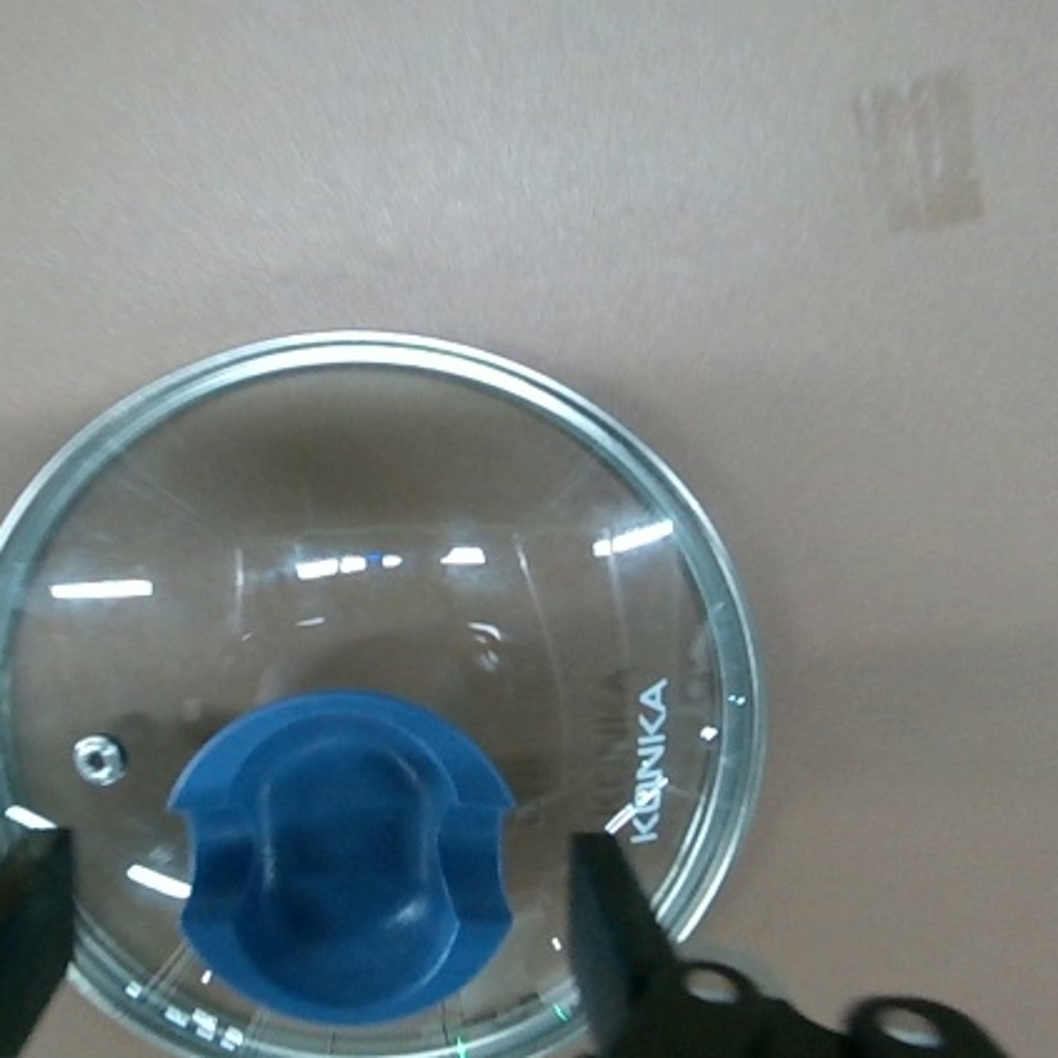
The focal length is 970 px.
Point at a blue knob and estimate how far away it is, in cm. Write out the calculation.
Pixel: (346, 899)
Opposite edges: (193, 857), (498, 857)
Apparent span = 498 - 193 = 305 px
Physical span: about 5.3 cm
Distance from the camera = focal length * physical span / apparent span = 970 * 5.3 / 305 = 16.9 cm
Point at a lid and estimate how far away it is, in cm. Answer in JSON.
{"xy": [408, 521], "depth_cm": 20.1}
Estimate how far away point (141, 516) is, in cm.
20.2
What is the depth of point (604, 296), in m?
0.20
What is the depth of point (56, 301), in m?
0.20
